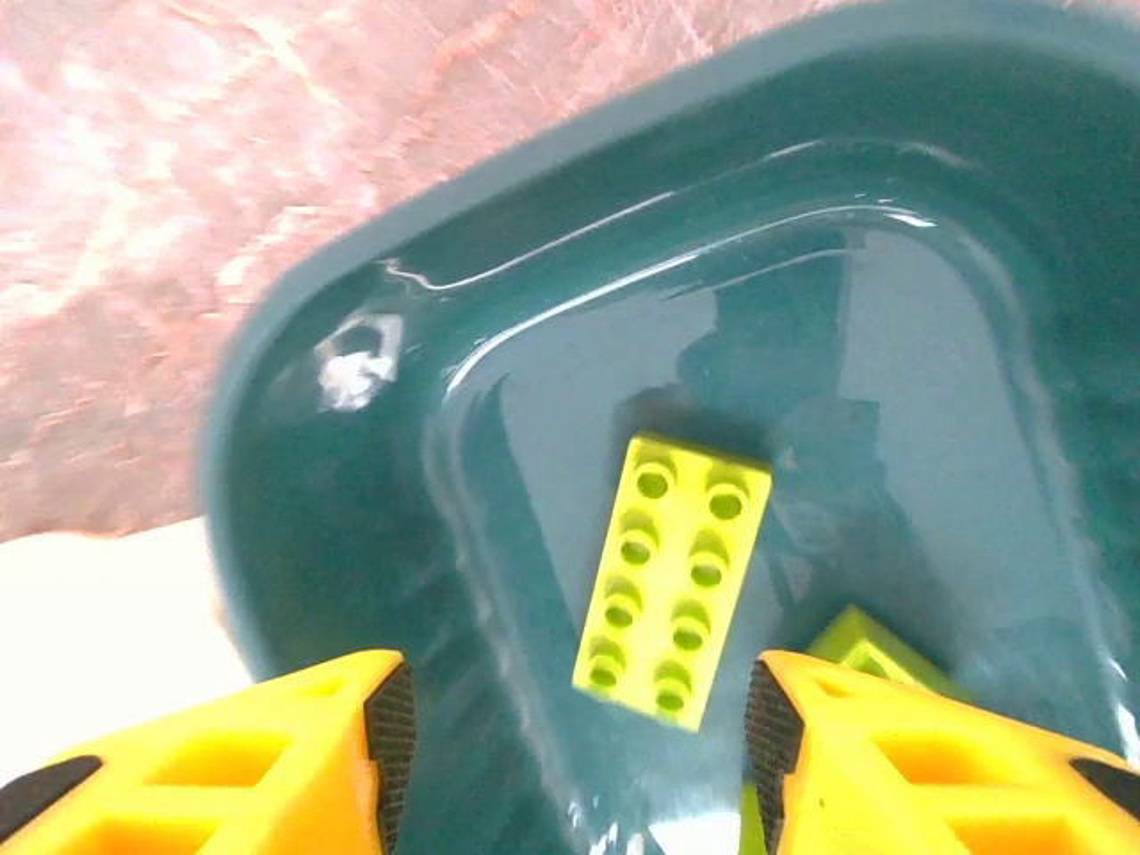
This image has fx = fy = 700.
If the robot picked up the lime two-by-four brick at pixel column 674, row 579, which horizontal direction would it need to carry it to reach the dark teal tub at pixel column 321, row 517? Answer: left
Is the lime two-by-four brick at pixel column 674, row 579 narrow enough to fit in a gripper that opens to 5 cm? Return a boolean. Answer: true
